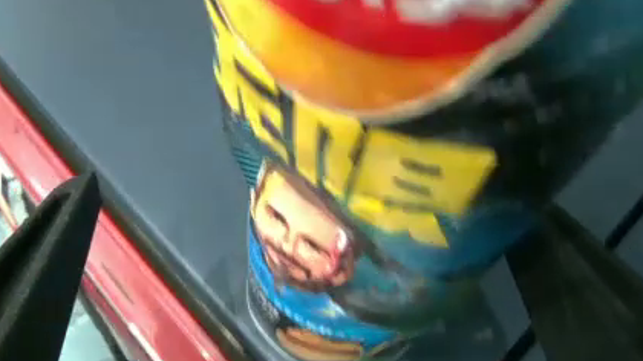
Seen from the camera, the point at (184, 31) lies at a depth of 0.266 meters.
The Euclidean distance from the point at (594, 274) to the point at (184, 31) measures 0.232 meters.
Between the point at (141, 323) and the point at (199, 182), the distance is 0.067 meters.
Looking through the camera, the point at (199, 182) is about 0.217 meters away.
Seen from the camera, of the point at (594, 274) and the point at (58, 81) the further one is the point at (58, 81).
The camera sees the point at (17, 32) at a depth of 0.261 meters.
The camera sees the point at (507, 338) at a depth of 0.197 meters.
